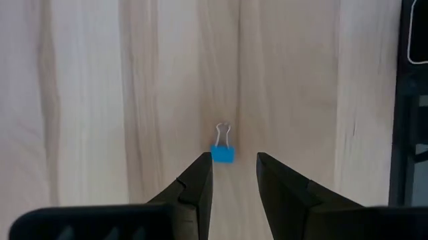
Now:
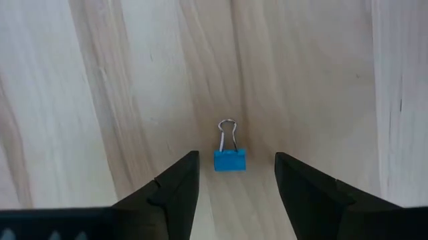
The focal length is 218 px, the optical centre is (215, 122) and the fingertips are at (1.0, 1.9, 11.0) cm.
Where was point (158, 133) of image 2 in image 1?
[170, 129]
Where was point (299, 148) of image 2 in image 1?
[276, 148]
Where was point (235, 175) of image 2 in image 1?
[223, 166]
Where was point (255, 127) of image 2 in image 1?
[243, 131]
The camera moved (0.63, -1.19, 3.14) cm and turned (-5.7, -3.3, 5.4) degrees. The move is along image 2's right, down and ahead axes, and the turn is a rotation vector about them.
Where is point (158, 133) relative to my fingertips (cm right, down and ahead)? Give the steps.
Same point in image 1: (170, 129)
Lens distortion: small
With the camera's turn undone = (170, 129) rotated by (5.7, 3.3, -5.4) degrees = (183, 111)
Shift in x = 183 − 158 = 25 px
Pixels from centre = 183 − 215 = -32 px
Depth = (focal length × move right − pixels from centre × move ahead) / shift = (218 × 0.63 − (-32) × 3.14) / 25 = (137.34 − (-100.48)) / 25 = 237.82 / 25 = 9.5 cm
Right of the camera = (x − centre x) × depth / focal length = (158 − 215) × 9.5 / 218 = -2.5 cm
Down from the camera = (y − centre y) × depth / focal length = (133 − 122) × 9.5 / 218 = 0.5 cm
Offset = (right, down, depth) − fingertips = (-2.5, 0.5, 9.5) − (1.0, 1.9, 11.0) = (-3.5, -1.4, -1.5) cm
Between the fingers? no
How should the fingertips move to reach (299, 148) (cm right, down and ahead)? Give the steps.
Same point in image 1: (276, 148)
Lens distortion: small
With the camera's turn undone = (276, 148) rotated by (5.7, 3.3, -5.4) degrees = (291, 120)
Shift in y = 120 − 148 = -28 px
Pixels from centre = 120 − 122 = -2 px
Depth = (focal length × move down − pixels from centre × move ahead) / shift = (218 × (-1.19) − (-2) × 3.14) / (-28) = (-259.42 − (-6.28)) / (-28) = -253.14 / (-28) = 9.0 cm
Right of the camera = (x − centre x) × depth / focal length = (299 − 215) × 9.0 / 218 = 3.5 cm
Down from the camera = (y − centre y) × depth / focal length = (148 − 122) × 9.0 / 218 = 1.1 cm
Offset = (right, down, depth) − fingertips = (3.5, 1.1, 9.0) − (1.0, 1.9, 11.0) = (2.5, -0.8, -2.0) cm
Between the fingers? maybe
